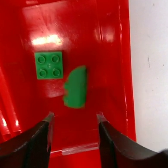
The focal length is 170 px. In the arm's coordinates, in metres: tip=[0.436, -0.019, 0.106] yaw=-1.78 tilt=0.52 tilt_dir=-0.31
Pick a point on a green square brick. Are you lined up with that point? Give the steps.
Green square brick: pixel (49, 65)
Going straight down, the gripper lands at: (74, 91)
Offset right in the picture ~ -0.030 m
Offset up in the picture ~ 0.034 m
Picture right, in the arm's axes = (cos(yaw), sin(yaw)) = (cos(-1.78), sin(-1.78)) = (-0.208, -0.978)
Picture up, in the arm's axes = (-sin(yaw), cos(yaw)) = (0.978, -0.208)
Move = offset right * picture right + offset up * picture up = -0.030 * (-0.208, -0.978) + 0.034 * (0.978, -0.208) = (0.039, 0.022) m
New position = tip + move = (0.436, -0.019) + (0.039, 0.022) = (0.475, 0.003) m
Length of the move = sqrt(0.039**2 + 0.022**2) = 0.045 m
Lined up (within 0.02 m)? 0.045 >= 0.02, so no
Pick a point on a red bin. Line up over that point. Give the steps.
Red bin: pixel (113, 57)
Going straight down, the gripper lands at: (74, 91)
Offset right in the picture ~ 0.039 m
Offset up in the picture ~ 0.046 m
Picture right, in the arm's axes = (cos(yaw), sin(yaw)) = (cos(-1.78), sin(-1.78)) = (-0.208, -0.978)
Picture up, in the arm's axes = (-sin(yaw), cos(yaw)) = (0.978, -0.208)
Move = offset right * picture right + offset up * picture up = 0.039 * (-0.208, -0.978) + 0.046 * (0.978, -0.208) = (0.037, -0.048) m
New position = tip + move = (0.436, -0.019) + (0.037, -0.048) = (0.473, -0.067) m
Length of the move = sqrt(0.037**2 + (-0.048)**2) = 0.061 m
Already lined up (within 0.02 m)? 0.061 >= 0.02, so no
